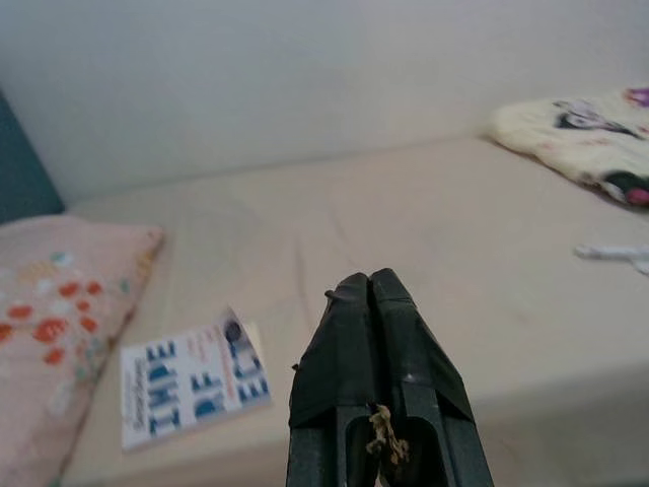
(1) Report the point-to-point distance between the surface at (27,428) and the surface at (313,245).
Options: 14.4 inches | 20.4 inches | 7.1 inches | 10.1 inches
Solution: 20.4 inches
(2) Depth of the surface at (27,428) minus depth of the surface at (403,353)?
Options: 15.5 inches | 7.4 inches
Solution: 15.5 inches
(3) Let me check the distance from the surface at (409,362) to the surface at (104,264).
Options: 10.6 inches | 17.7 inches | 6.3 inches | 29.5 inches
Solution: 29.5 inches
(4) Which is farther away in this picture, the surface at (104,264) or the surface at (235,421)?
Options: the surface at (235,421) | the surface at (104,264)
Solution: the surface at (104,264)
(5) How far does the surface at (425,214) lie from the point of view of this shot?
Options: 10.2 inches | 18.6 inches | 34.1 inches
Solution: 34.1 inches
(6) Checking: how far is the surface at (313,245) from my camera right now?
Options: 62.8 inches | 32.4 inches
Solution: 32.4 inches
(7) Distance of the surface at (409,362) from the lens?
Options: 4.3 inches | 6.6 inches | 2.8 inches | 10.3 inches
Solution: 2.8 inches
